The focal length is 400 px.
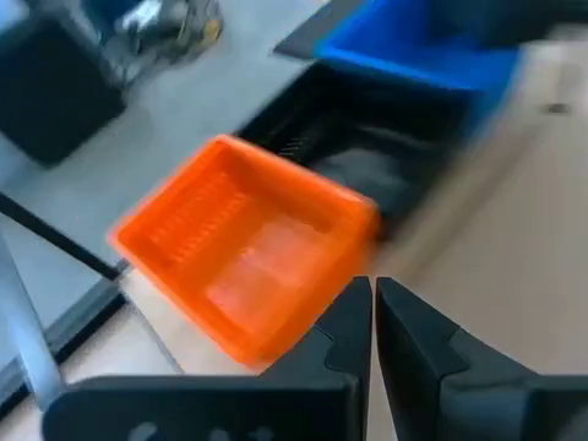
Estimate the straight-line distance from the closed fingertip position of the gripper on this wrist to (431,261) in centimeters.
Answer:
22.6

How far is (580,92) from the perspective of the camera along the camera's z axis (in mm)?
353

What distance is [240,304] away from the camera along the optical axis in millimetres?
315

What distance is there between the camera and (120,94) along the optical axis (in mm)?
2396

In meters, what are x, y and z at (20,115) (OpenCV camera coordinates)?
(-1.348, -0.520, 2.112)

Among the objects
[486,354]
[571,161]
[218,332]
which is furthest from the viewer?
[571,161]

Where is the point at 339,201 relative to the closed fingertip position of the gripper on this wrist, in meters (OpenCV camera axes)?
(0.009, -0.032, 0.151)

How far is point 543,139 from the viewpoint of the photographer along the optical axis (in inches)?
13.36

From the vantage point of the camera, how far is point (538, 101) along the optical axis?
36.3 cm

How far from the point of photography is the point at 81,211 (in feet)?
6.503

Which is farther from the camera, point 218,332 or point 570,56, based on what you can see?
point 570,56

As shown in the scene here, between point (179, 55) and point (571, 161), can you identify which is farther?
point (179, 55)

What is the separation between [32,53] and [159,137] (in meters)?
0.682

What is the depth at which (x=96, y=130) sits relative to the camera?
7.790 feet

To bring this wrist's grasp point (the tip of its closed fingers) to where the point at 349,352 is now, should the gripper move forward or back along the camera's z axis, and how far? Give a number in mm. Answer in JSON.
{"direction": "back", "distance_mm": 44}

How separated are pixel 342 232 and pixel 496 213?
0.151m

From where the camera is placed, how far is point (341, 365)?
0.060m

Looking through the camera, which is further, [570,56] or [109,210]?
[109,210]

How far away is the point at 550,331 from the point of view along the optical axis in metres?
0.251

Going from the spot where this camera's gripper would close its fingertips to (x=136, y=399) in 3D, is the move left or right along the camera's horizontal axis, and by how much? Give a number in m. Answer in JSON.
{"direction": "left", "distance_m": 0.036}

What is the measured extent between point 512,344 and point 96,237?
73.61 inches

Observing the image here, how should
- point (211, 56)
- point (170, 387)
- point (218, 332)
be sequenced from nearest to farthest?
point (170, 387) < point (218, 332) < point (211, 56)

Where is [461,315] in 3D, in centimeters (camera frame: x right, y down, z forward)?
(12.4, 7.0, 28.1)

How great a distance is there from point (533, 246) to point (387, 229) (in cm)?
11.9

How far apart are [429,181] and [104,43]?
11.054 ft

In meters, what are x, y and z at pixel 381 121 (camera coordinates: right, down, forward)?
(0.079, -0.088, 0.349)

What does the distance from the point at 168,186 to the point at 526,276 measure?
28.0 cm
